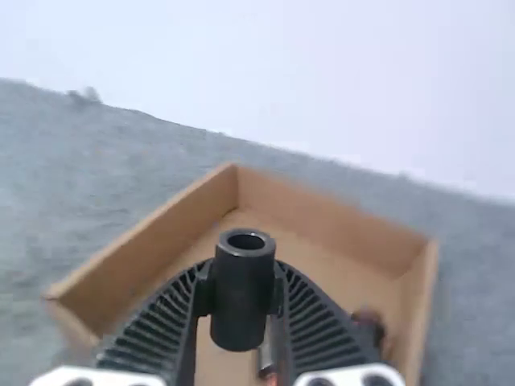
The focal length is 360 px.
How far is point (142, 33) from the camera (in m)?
0.38
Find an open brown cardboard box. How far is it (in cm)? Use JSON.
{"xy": [144, 252], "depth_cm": 21.1}
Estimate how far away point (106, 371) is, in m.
0.07
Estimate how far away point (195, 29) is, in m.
0.36
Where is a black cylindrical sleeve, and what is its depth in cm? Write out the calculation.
Pixel: (244, 285)
Edges: (210, 289), (273, 290)
Span in the image = sqrt((273 - 210)^2 + (290 - 289)^2) = 63 px
True span ≈ 1.9 cm
Distance from the camera = focal length * true span / span in the image = 360 * 1.9 / 63 = 10.9 cm
